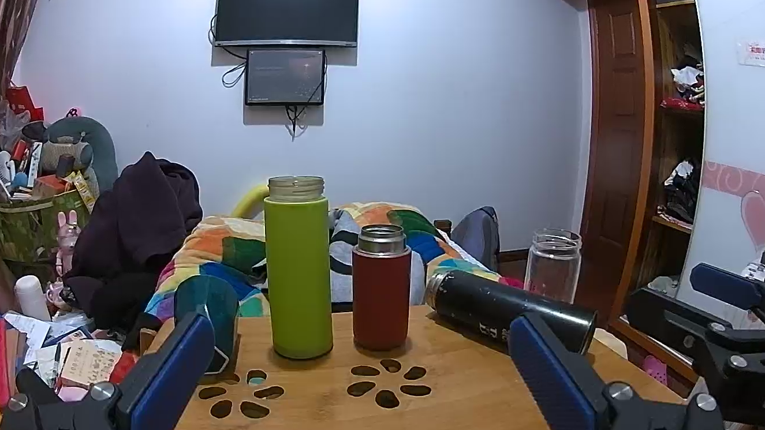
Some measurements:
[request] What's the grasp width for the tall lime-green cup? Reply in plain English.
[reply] Looks like 6.1 cm.
